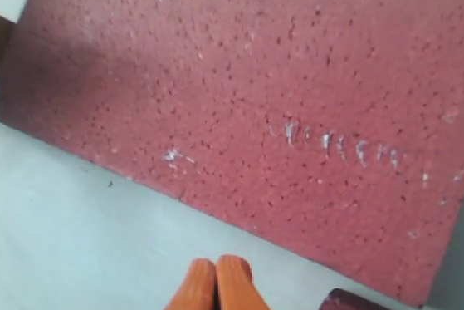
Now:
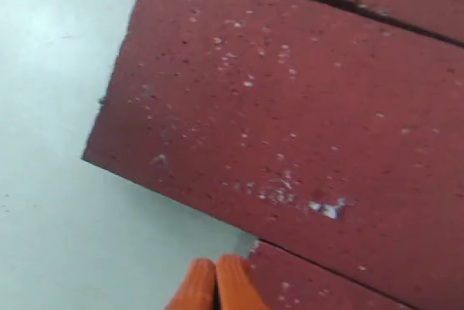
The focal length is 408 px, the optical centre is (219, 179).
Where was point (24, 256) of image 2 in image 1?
out of view
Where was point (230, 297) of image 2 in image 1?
on the gripper
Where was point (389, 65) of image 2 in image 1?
out of view
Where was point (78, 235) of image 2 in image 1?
out of view
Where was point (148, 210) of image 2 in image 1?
out of view
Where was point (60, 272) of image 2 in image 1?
out of view
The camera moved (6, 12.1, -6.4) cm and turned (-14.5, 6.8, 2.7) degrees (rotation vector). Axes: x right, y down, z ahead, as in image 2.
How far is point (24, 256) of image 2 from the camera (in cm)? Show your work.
In image 1: out of view, so can't triangulate
Depth by eye: about 30.8 cm
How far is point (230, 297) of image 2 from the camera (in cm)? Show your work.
In image 1: it moves with the camera, so can't triangulate
Depth by eye: about 9.2 cm
